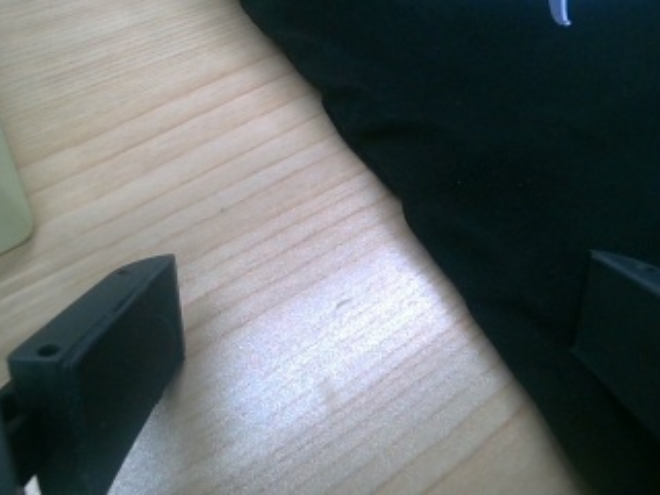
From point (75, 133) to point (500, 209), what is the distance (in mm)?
120

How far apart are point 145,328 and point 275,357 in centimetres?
3.3

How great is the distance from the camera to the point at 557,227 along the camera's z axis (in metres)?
0.098

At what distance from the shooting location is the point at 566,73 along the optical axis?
129 mm

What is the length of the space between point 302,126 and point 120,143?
53mm

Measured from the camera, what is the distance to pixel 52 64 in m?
0.145

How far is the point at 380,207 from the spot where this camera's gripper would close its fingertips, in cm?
1.9

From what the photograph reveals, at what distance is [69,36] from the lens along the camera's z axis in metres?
0.152

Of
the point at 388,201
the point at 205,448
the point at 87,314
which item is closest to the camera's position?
the point at 87,314

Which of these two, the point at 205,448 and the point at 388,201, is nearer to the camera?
the point at 205,448

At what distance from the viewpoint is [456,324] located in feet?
0.337

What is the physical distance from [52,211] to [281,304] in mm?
68

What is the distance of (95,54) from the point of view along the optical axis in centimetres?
14.7

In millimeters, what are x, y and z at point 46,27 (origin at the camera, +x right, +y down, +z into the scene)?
(-99, -76, 154)

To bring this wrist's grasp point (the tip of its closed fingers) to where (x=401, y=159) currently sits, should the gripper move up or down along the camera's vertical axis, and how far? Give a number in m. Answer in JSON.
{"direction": "up", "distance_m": 0.029}

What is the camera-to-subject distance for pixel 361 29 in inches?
5.52

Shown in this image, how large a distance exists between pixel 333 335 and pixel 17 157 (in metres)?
0.104

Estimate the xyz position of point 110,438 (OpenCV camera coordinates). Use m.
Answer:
(-0.032, 0.028, 0.065)

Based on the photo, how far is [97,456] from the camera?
62 mm

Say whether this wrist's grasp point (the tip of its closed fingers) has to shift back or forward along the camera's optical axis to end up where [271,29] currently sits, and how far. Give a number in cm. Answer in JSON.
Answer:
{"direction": "forward", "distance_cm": 3.3}

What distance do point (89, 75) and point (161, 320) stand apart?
0.341 feet

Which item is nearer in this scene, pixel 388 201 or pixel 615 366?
pixel 615 366

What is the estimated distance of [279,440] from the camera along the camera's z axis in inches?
3.63

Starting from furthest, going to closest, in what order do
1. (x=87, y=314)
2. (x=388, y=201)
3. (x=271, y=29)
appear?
(x=271, y=29) → (x=388, y=201) → (x=87, y=314)

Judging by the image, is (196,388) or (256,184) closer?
(196,388)

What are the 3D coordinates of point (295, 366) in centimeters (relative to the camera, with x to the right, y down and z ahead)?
(-0.8, 2.6, 9.9)

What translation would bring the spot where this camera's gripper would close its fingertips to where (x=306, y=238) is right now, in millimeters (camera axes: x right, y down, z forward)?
(-15, -10, 1)
